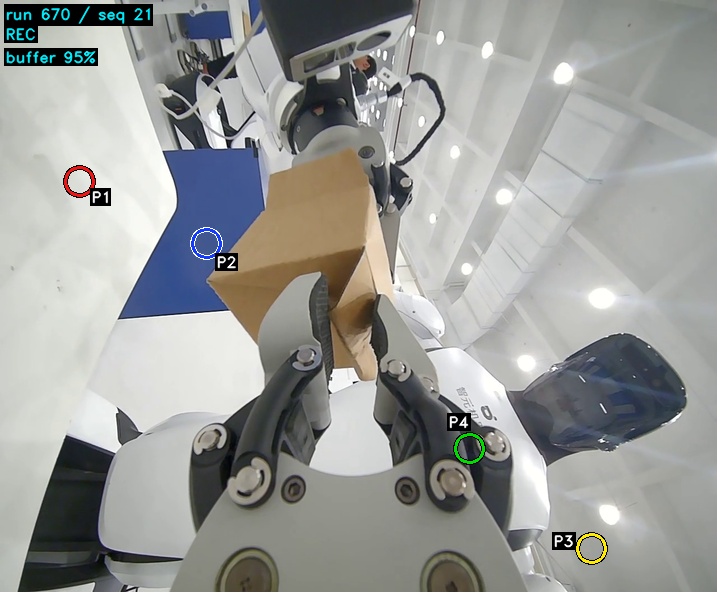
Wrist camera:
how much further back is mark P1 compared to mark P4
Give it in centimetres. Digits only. 22.5
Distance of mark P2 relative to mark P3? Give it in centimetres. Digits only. 612.1
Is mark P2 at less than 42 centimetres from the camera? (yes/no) no
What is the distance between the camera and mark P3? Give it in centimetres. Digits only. 343.0
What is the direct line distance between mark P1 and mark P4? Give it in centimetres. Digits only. 45.8
